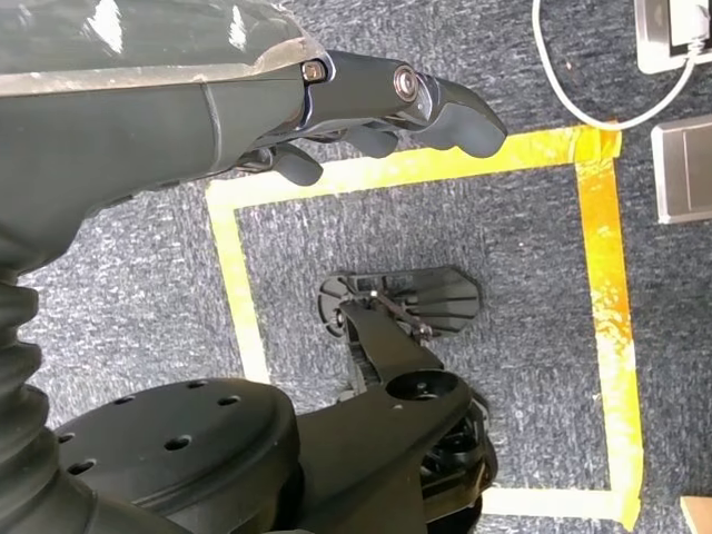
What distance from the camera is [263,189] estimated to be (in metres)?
0.774

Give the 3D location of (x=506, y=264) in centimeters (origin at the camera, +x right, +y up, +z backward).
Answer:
(21.3, 0.4, -67.0)

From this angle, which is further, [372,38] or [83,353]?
[83,353]

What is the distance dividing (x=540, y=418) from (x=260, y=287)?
0.489 meters

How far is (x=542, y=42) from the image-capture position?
589 millimetres

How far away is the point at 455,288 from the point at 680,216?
0.299m

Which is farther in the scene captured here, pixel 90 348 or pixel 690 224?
pixel 90 348

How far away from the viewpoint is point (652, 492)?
0.675 meters

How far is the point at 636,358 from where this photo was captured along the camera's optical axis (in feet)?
2.101

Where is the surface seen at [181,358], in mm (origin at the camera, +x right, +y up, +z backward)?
(-326, -173, -918)

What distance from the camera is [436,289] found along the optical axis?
2.305 feet

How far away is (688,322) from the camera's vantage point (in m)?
0.607

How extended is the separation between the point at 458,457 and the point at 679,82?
1.731 feet

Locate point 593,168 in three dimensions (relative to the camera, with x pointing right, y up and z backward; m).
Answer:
(0.304, 0.126, -0.603)

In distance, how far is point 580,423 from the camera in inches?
27.13

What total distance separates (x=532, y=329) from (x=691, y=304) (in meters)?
0.202

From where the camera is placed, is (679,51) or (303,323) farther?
(303,323)

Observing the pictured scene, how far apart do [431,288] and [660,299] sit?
0.304 m

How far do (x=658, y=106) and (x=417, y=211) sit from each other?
32.5cm

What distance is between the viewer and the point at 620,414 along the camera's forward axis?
666 mm

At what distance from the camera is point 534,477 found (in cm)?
73.3
